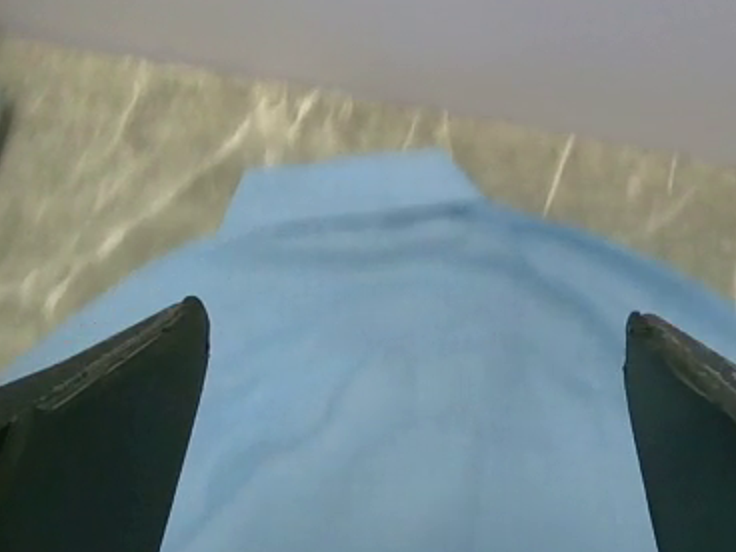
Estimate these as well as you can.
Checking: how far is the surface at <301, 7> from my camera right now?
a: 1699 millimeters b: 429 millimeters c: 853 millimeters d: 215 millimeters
b: 429 millimeters
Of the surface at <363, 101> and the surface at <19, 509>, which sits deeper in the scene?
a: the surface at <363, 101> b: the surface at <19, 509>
a: the surface at <363, 101>
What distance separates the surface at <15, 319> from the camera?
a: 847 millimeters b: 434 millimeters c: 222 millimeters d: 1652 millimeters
b: 434 millimeters
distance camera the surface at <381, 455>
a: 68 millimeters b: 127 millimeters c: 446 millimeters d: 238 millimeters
c: 446 millimeters
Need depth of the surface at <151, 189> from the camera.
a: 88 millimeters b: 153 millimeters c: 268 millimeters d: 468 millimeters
d: 468 millimeters
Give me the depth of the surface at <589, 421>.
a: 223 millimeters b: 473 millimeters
b: 473 millimeters
